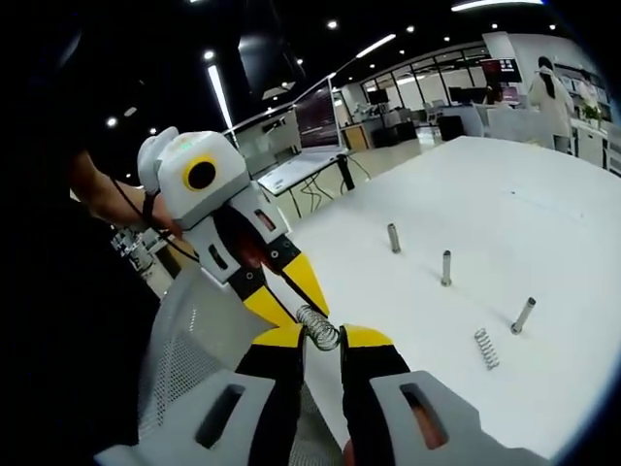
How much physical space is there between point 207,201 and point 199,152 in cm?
4.1

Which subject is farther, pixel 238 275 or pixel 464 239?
pixel 464 239

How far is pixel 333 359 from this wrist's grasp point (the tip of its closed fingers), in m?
0.145

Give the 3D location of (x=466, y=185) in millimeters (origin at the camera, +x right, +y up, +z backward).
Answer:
(399, 139, -440)

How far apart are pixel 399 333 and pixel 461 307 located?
91 millimetres

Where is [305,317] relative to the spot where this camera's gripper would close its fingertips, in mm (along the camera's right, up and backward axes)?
(-13, 7, -7)

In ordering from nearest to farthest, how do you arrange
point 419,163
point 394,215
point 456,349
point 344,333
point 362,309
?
point 344,333 → point 456,349 → point 362,309 → point 394,215 → point 419,163

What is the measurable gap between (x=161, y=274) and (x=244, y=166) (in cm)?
435.1

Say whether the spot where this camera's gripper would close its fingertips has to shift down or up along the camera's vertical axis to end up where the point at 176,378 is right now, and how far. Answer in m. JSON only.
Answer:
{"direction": "down", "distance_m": 0.090}

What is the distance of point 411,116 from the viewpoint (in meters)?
4.322

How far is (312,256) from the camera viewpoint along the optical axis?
453 millimetres

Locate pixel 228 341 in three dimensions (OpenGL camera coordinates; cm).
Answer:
(-13.3, -15.4, -25.5)

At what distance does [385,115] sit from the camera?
4.400m

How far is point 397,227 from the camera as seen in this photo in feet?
1.373

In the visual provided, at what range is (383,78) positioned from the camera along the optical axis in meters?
4.515

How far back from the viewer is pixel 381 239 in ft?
1.336

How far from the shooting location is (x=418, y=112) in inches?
165.54

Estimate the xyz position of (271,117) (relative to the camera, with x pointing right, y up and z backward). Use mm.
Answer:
(-1431, 3585, -5324)

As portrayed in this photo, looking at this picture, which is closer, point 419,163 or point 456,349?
point 456,349

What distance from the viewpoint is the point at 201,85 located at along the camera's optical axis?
9.469ft

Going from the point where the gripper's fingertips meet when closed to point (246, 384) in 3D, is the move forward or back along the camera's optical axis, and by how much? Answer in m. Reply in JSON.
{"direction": "back", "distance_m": 0.074}

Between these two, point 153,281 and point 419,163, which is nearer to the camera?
point 419,163

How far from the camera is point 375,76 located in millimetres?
4605

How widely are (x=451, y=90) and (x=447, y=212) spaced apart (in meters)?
5.373

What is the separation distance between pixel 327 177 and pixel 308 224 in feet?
11.537

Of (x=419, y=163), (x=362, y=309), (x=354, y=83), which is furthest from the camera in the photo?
(x=354, y=83)

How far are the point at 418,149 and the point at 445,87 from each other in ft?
8.243
